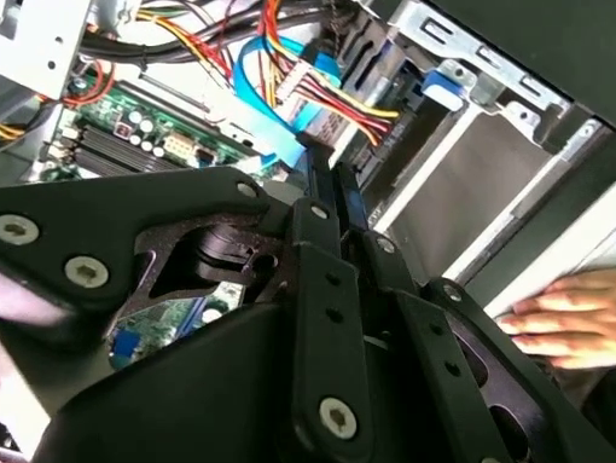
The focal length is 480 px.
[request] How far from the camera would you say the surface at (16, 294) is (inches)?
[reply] 2.5 inches
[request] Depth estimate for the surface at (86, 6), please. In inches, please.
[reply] 6.6 inches
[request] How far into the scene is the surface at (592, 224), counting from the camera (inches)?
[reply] 17.1 inches
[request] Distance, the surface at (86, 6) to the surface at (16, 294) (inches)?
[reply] 5.6 inches
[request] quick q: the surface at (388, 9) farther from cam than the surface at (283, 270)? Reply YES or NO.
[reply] YES
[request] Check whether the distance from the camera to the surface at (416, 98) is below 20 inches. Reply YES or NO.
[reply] YES
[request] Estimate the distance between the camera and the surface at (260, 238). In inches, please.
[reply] 4.6 inches
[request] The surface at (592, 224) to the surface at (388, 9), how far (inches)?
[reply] 14.1 inches
